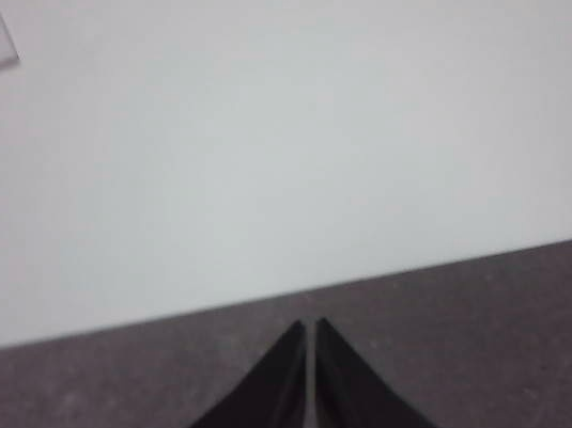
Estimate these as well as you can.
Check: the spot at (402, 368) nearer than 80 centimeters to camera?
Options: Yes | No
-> Yes
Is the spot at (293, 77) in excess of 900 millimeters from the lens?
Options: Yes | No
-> No
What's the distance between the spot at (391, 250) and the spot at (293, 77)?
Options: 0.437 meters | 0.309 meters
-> 0.309 meters
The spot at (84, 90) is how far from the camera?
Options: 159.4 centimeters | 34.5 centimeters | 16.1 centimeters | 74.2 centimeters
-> 74.2 centimeters
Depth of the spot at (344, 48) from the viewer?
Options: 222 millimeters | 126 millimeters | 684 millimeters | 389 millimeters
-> 684 millimeters
